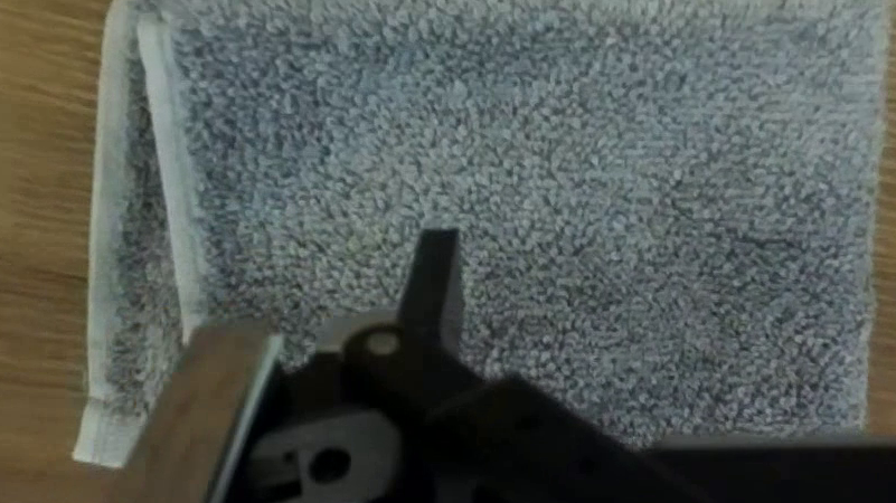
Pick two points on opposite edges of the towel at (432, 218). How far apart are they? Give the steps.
Real span ≈ 20.3 cm
Endpoints: (92, 212), (873, 227)
Span in pixels = √((873 − 92)² + (227 − 212)²) = 781 px
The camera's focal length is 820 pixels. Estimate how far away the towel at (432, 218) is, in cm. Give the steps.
Depth = focal length × real span / span in pixels = 820 × 20.3 / 781 = 21.3 cm
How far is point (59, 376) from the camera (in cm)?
22.1
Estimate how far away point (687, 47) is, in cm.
19.7
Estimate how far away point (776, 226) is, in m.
0.217
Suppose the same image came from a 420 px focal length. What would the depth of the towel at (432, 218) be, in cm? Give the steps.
Depth = focal length × real span / span in pixels = 420 × 20.3 / 781 = 10.9 cm
